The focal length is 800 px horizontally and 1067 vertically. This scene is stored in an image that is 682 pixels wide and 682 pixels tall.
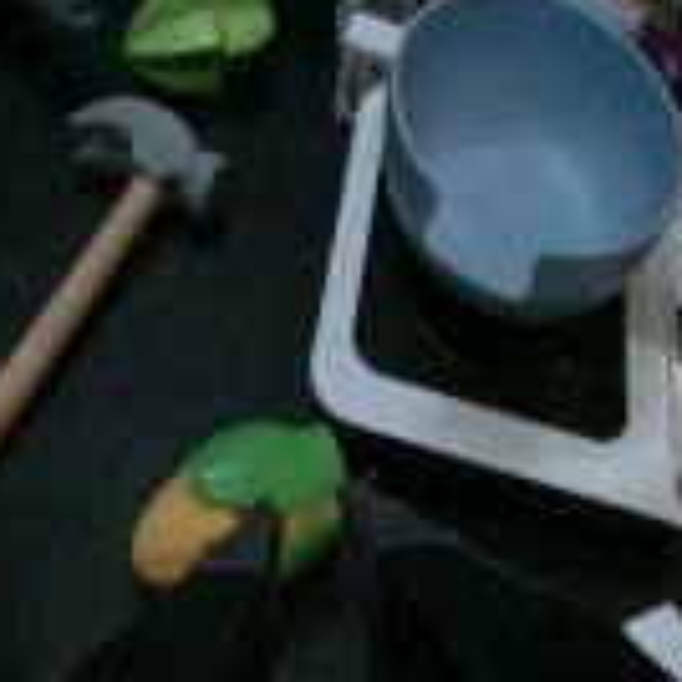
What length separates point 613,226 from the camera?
0.342 metres

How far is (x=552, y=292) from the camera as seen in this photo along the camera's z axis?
0.947ft

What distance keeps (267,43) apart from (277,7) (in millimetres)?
55

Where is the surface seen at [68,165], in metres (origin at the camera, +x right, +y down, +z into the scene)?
(-0.130, -0.063, 0.377)

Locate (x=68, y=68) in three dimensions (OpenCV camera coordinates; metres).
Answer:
(-0.140, -0.105, 0.408)

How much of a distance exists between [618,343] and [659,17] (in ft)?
0.650

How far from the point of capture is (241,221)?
379mm

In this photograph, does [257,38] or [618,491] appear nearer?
[618,491]

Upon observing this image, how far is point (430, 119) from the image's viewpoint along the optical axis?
0.354 m

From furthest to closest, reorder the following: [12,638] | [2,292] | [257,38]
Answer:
[257,38] > [2,292] > [12,638]

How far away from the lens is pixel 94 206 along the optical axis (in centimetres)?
36.8

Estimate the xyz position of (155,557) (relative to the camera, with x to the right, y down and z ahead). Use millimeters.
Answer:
(-63, 55, 266)

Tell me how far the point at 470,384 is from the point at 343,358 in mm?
51

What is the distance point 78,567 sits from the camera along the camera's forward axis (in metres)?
0.286

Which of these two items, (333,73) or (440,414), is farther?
(333,73)

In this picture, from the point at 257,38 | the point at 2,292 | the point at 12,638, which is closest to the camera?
the point at 12,638

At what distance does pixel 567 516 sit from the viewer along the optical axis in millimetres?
329

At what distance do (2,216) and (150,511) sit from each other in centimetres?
14.9

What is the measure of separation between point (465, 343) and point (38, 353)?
0.170m

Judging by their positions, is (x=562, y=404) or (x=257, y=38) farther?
(x=257, y=38)

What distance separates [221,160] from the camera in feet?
1.187

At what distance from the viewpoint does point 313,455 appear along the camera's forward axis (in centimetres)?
28.0

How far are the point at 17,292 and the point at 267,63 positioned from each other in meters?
0.170
